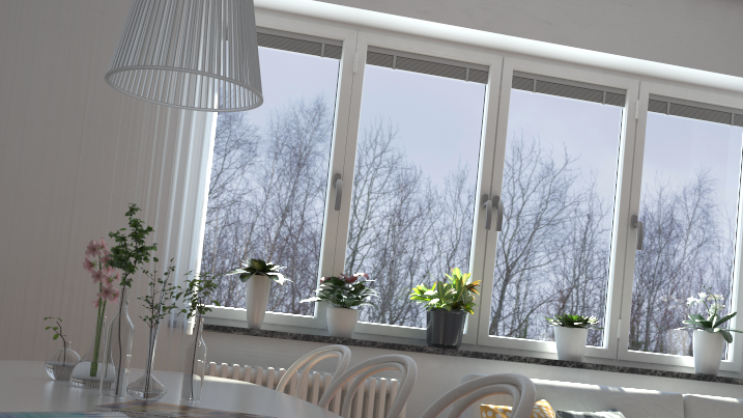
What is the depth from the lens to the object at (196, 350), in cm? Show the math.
Edges: (198, 272), (198, 402)
Real size across the line of sight ≈ 29.6 cm
Size in pixels = 402 - 272 = 130 px
Focal length ≈ 920 px
Depth = focal length · real size / size in pixels = 920 · 29.6 / 130 = 209.5 cm
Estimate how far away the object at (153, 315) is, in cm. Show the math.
Edges: (169, 260), (151, 400)
Real size across the line of sight ≈ 29.8 cm
Size in pixels = √((169 - 151)² + (400 - 260)²) = 141 px
Depth = focal length · real size / size in pixels = 920 · 29.8 / 141 = 194.4 cm
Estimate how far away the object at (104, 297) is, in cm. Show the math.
Edges: (103, 239), (87, 386)
Real size across the line of sight ≈ 34.7 cm
Size in pixels = √((103 - 87)² + (386 - 239)²) = 148 px
Depth = focal length · real size / size in pixels = 920 · 34.7 / 148 = 215.7 cm
